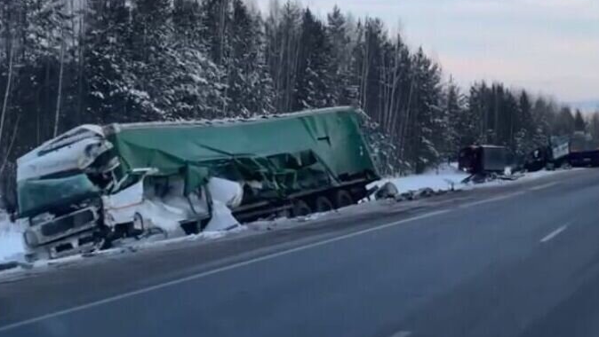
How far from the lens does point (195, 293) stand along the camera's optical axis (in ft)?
48.0

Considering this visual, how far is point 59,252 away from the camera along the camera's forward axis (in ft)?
71.3

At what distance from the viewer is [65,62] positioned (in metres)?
65.1

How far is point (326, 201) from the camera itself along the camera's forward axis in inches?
1306

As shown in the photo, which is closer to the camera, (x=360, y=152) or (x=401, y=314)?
(x=401, y=314)

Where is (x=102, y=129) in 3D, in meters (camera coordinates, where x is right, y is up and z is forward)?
(-4.06, 0.81, 24.13)

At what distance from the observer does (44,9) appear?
63.5m

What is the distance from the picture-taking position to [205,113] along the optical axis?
6643cm

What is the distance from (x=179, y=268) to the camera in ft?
58.8

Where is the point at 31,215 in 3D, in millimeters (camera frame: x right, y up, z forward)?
(-5111, -911, 22283)

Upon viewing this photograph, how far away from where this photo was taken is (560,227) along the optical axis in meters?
25.3

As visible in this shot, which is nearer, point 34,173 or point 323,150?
point 34,173

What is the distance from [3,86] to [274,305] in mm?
52575

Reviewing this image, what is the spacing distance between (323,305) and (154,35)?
5305 cm

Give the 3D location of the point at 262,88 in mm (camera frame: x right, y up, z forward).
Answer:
(-2467, 5385, 78726)

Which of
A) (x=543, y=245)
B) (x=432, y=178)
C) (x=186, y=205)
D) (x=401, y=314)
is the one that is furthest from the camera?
(x=432, y=178)

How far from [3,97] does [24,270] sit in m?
46.4

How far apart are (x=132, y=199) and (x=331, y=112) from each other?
1120 centimetres

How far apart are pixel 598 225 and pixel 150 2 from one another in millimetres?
47679

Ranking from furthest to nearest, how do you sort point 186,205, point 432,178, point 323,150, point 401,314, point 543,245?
point 432,178 → point 323,150 → point 186,205 → point 543,245 → point 401,314

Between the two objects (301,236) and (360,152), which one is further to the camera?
(360,152)

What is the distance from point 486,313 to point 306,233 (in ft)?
39.9

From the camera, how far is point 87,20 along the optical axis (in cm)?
6555
